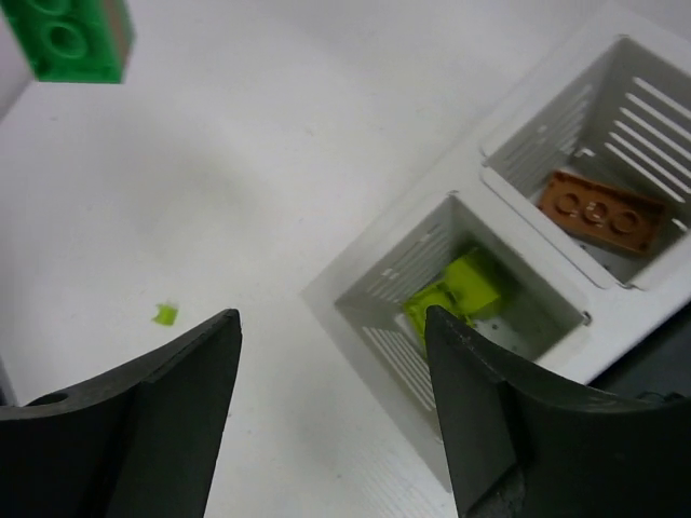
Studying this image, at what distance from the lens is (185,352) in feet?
0.334

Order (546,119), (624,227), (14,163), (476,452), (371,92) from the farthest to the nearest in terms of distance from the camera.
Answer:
(14,163) → (371,92) → (624,227) → (546,119) → (476,452)

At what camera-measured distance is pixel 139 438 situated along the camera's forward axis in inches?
3.04

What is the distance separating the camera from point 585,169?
0.268 metres

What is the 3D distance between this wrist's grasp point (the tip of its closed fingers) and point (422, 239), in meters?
0.078

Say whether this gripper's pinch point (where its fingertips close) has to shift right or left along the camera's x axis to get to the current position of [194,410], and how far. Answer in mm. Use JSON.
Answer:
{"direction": "left", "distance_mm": 32}

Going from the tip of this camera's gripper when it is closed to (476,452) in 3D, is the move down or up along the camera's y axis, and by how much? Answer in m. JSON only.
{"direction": "down", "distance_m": 0.022}

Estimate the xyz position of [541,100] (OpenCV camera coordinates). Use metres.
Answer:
(0.082, -0.069, 0.180)

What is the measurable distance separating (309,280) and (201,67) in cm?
26.9

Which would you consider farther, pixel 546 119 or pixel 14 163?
pixel 14 163

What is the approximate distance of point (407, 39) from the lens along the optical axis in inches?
14.17

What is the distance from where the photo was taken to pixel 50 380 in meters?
0.441

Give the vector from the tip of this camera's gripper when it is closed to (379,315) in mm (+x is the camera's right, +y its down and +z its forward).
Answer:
(24, 12, 101)

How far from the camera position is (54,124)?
0.523 m

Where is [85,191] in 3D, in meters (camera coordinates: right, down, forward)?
(-0.295, -0.080, 0.477)

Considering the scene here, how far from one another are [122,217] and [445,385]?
1.404 ft

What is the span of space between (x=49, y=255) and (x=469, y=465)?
53.3cm

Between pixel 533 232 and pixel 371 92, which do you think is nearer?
pixel 533 232

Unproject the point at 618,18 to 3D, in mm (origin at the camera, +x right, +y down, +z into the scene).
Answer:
(112, -101, 175)

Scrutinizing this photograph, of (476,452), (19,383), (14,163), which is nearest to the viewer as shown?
(476,452)

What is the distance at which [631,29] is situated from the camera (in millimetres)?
172

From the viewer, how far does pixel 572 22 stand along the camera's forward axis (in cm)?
31.2

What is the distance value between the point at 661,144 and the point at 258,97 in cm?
33.0

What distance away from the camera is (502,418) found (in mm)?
76

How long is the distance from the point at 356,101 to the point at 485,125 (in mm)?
202

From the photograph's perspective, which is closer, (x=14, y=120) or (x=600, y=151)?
(x=600, y=151)

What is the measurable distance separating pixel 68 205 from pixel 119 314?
0.161 m
